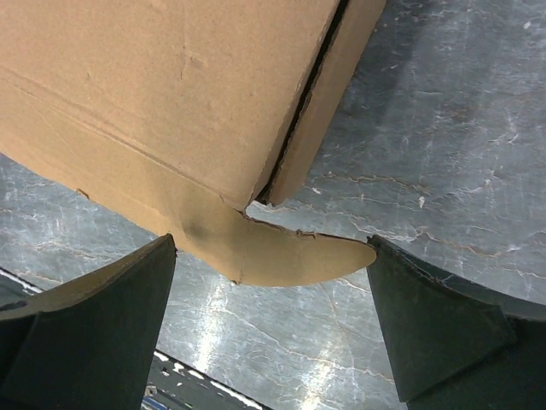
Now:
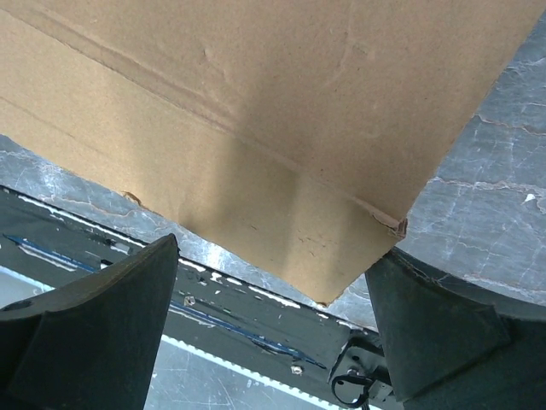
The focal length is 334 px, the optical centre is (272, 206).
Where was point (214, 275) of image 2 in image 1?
[177, 366]
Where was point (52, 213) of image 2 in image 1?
[25, 288]
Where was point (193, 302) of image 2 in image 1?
[154, 393]
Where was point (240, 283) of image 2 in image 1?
[202, 376]
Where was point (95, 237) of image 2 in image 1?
hidden
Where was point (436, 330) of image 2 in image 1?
on the gripper
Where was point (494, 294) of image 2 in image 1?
on the gripper
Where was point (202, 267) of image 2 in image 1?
[165, 357]
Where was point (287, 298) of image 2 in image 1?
[249, 398]
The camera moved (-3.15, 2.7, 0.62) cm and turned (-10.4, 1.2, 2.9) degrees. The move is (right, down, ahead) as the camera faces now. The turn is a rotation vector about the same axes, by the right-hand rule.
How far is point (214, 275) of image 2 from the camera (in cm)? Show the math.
Same point in image 1: (177, 366)
Lens distortion: small
Without the rotation = (177, 366) rotated by (10.4, -1.2, -2.9) degrees = (182, 302)
Shift in x = 182 − 214 = -32 px
Pixels from centre = 182 − 272 = -90 px
Depth = (focal length × move right − pixels from centre × move ahead) ÷ shift = (334 × (-3.15) − (-90) × 0.62) ÷ (-32) = (-1052.1 − (-55.8)) ÷ (-32) = -996.3 ÷ (-32) = 31.1 cm
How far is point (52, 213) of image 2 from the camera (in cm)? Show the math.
Same point in image 1: (25, 288)
Lens distortion: small
Without the rotation = (25, 288) rotated by (10.4, -1.2, -2.9) degrees = (25, 239)
Shift in x = 25 − 52 = -27 px
Pixels from centre = 25 − 272 = -247 px
Depth = (focal length × move right − pixels from centre × move ahead) ÷ shift = (334 × (-3.15) − (-247) × 0.62) ÷ (-27) = (-1052.1 − (-153.14)) ÷ (-27) = -898.96 ÷ (-27) = 33.3 cm
